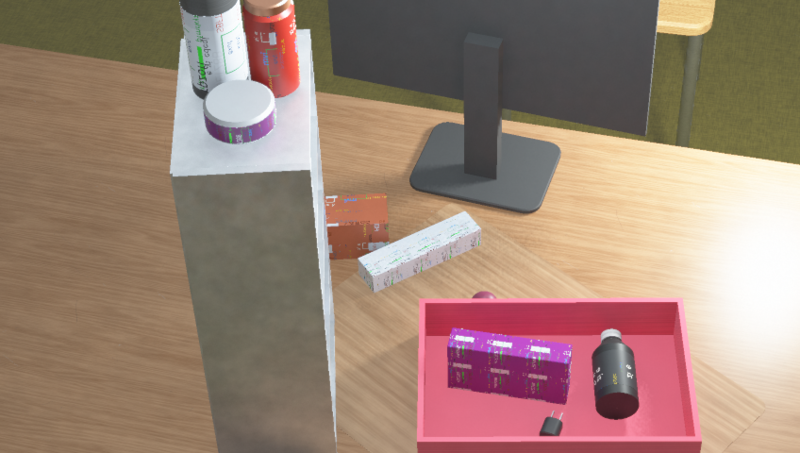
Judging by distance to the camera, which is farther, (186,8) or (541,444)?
(541,444)

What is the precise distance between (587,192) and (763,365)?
0.434 m

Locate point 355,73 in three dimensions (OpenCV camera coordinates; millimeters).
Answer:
(-72, -245, 2661)

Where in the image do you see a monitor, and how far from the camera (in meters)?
[497, 72], 2.525 meters

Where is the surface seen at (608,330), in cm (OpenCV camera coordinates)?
(30.0, 15.0, 239.6)

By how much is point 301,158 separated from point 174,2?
7.538 feet

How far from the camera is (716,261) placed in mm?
2553

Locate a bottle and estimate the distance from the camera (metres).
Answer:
[614, 377], 2.313 metres

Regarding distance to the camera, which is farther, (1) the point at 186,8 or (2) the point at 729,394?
(2) the point at 729,394

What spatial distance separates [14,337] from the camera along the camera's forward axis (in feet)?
8.155

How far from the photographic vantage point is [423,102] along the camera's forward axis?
3.837 metres

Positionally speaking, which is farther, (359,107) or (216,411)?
(359,107)

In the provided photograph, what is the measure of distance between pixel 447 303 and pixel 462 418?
0.564 feet

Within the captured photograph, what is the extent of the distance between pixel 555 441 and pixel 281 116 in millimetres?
594

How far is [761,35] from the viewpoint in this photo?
397.4 centimetres

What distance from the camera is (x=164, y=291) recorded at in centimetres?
254.4

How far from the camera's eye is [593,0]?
2407 millimetres

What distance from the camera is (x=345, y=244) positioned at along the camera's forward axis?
2557 millimetres

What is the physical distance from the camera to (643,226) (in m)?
2.611
